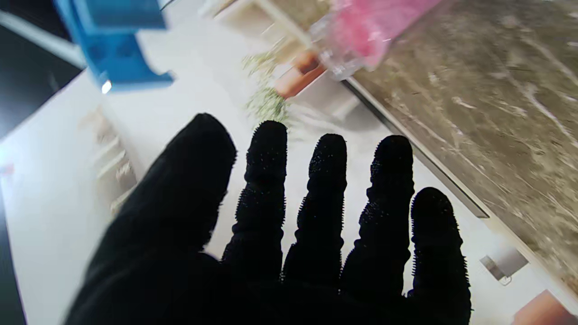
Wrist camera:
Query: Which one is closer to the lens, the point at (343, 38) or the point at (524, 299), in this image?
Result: The point at (343, 38).
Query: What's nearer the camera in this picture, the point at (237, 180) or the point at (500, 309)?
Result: The point at (500, 309) sits closer.
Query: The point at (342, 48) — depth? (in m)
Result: Roughly 0.180 m from the viewpoint.
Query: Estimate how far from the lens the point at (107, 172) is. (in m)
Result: 0.772 m or so.
